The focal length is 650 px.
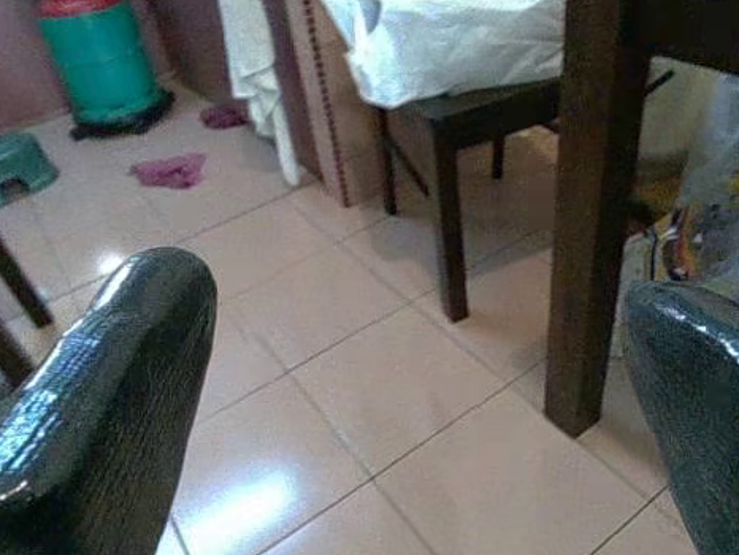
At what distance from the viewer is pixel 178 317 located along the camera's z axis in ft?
0.279

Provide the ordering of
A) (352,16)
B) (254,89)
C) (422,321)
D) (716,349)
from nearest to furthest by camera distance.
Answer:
(716,349) → (352,16) → (422,321) → (254,89)

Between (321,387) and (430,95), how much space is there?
507 millimetres

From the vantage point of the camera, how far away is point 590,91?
61.5cm

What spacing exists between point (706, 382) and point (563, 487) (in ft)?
2.976

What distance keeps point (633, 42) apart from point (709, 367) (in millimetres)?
570

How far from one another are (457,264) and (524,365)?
0.660ft

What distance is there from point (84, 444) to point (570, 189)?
27.45 inches

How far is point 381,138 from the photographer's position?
1305 millimetres

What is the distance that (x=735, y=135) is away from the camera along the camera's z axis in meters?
0.976

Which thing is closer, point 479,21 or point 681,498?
point 681,498

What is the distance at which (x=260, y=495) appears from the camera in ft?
3.155

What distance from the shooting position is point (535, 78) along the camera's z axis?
0.953m

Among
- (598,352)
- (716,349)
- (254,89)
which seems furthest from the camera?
(254,89)

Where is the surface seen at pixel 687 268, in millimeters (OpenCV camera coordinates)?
(483, -14, 972)

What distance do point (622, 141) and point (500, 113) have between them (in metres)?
0.327

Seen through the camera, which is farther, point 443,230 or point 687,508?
point 443,230

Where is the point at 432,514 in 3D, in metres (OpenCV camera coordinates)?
(0.087, 0.329, 0.908)

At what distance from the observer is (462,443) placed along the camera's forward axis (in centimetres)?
98.2

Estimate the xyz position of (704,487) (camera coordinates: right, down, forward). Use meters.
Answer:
(0.041, 0.026, 0.078)

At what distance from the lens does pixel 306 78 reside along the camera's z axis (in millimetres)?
1309

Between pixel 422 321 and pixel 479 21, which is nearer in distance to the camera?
pixel 479 21

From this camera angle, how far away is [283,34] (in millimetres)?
1296
